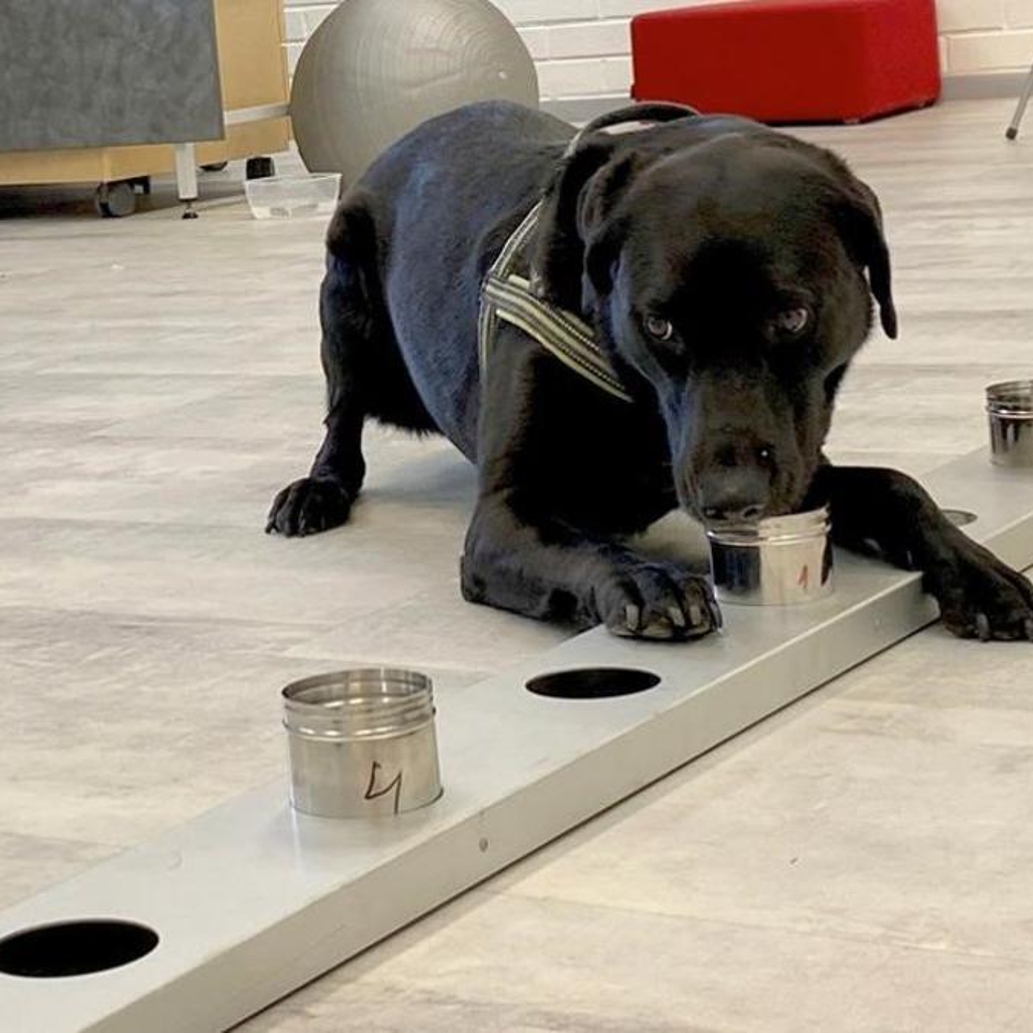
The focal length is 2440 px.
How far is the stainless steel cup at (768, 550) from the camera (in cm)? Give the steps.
Endpoints: (709, 556), (832, 556)
True size ≈ 10.1 cm
Apparent size = 832 − 709 = 123 px
Depth = focal length × true size ÷ apparent size = 2440 × 10.1 ÷ 123 = 200.4 cm
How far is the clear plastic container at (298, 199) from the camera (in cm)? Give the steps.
Endpoints: (245, 199), (338, 192)
True size ≈ 26.0 cm
Apparent size = √((338 − 245)² + (199 − 192)²) = 93 px
Depth = focal length × true size ÷ apparent size = 2440 × 26.0 ÷ 93 = 682.2 cm
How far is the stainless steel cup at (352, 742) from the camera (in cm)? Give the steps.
Endpoints: (285, 740), (438, 740)
True size ≈ 9.8 cm
Apparent size = 438 − 285 = 153 px
Depth = focal length × true size ÷ apparent size = 2440 × 9.8 ÷ 153 = 156.3 cm
